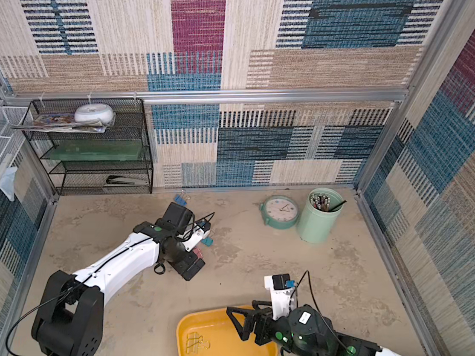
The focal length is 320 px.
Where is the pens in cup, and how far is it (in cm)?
(322, 203), 95.1 cm
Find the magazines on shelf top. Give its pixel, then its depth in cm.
(61, 122), 93.3 cm
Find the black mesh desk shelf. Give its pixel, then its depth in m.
(87, 146), 1.048 m
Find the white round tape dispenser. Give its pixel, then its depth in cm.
(90, 114), 90.8 cm
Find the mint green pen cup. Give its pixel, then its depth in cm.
(317, 222), 99.0 cm
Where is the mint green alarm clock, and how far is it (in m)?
(277, 212), 1.125 m
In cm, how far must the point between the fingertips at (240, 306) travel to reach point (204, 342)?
18.3
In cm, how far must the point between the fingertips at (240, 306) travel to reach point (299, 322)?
20.1
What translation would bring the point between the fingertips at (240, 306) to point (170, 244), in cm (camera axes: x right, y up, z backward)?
-15.7, 15.1, 7.6
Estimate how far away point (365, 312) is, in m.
0.920
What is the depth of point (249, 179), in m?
1.247
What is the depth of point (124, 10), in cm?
78.2
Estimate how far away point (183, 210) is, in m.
0.737
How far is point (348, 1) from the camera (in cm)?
78.2
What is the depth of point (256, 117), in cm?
104.5
